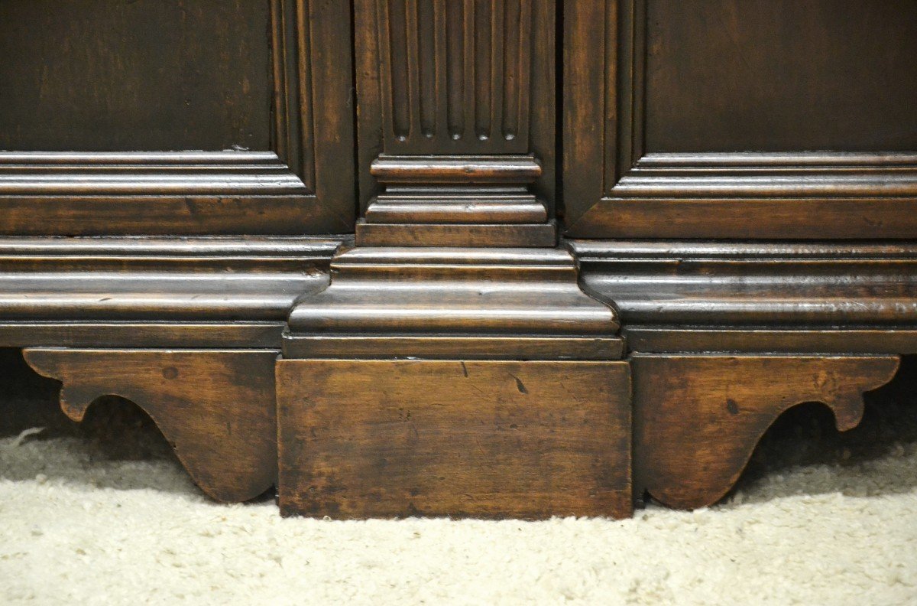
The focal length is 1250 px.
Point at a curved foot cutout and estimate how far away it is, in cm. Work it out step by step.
Location: (730, 412)
Endpoints: (633, 447), (895, 355)
Size in pixels = √((895 - 633)² + (447 - 355)²) = 278 px
Physical size ≈ 15.5 cm
Depth = focal length × physical size / size in pixels = 1250 × 15.5 / 278 = 69.7 cm
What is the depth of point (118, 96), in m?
0.744
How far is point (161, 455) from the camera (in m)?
0.759
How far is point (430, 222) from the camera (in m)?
0.722
